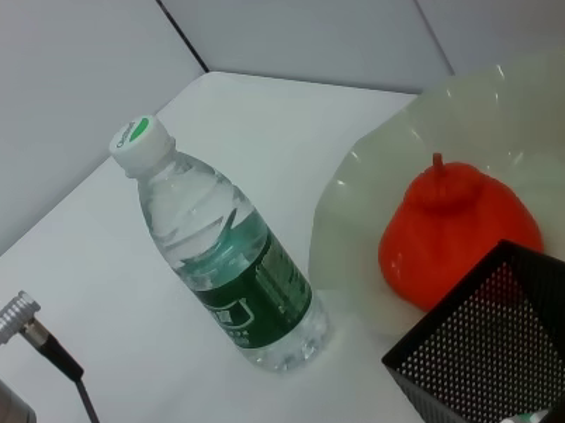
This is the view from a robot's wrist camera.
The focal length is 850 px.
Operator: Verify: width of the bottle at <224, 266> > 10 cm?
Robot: no
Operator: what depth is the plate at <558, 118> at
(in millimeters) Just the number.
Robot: 518
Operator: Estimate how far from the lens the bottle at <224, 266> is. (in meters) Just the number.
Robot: 0.475
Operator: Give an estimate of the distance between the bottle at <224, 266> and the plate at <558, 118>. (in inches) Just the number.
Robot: 8.8
